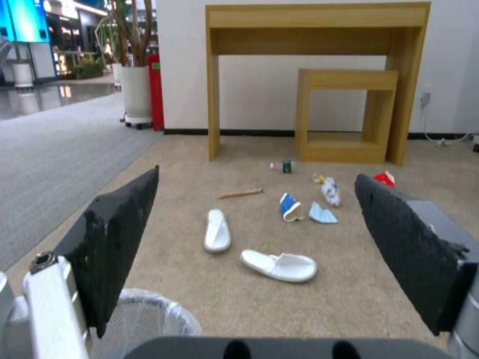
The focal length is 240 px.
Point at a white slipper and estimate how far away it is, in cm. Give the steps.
Location: (295, 268)
Endpoints: (243, 262), (316, 271)
Apparent size = sqrt((316 - 243)^2 + (271 - 262)^2) = 74 px
Actual size ≈ 23.7 cm
Depth = focal length * actual size / apparent size = 240 * 23.7 / 74 = 76.9 cm
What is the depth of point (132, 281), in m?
0.779
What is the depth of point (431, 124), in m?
2.110
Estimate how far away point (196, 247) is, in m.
0.916
